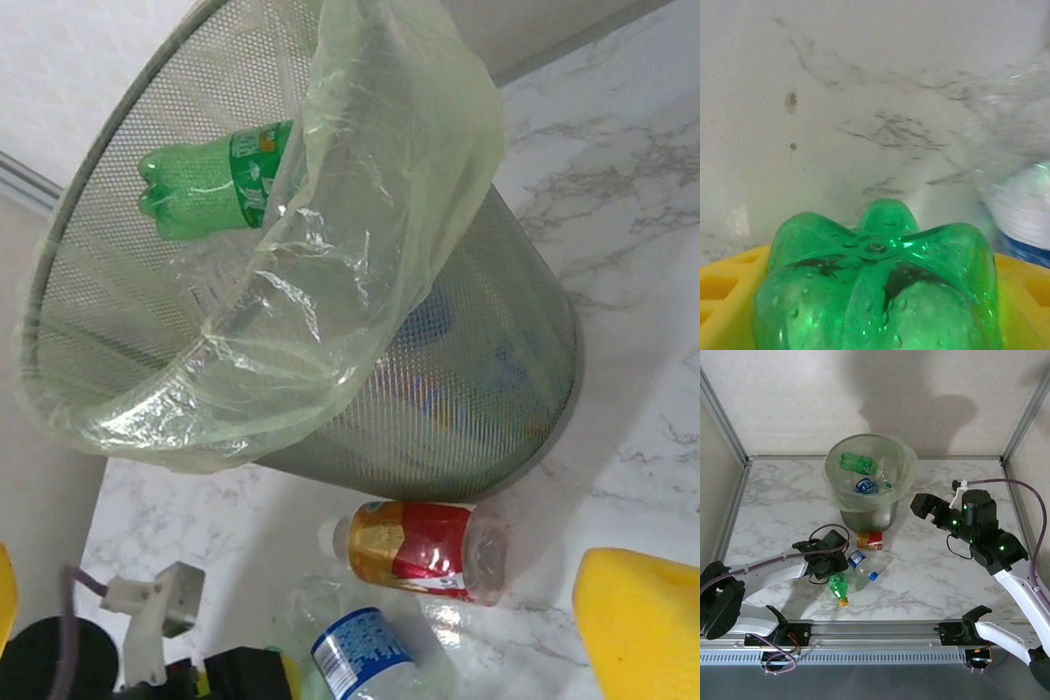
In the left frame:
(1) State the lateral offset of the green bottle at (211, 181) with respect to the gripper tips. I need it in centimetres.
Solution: Left 5.2 cm
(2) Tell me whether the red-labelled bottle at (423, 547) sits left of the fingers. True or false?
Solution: False
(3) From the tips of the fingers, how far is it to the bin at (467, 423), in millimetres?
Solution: About 242 mm
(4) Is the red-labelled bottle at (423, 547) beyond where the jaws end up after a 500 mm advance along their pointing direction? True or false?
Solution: False
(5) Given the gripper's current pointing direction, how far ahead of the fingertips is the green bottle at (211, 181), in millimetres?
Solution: About 291 mm
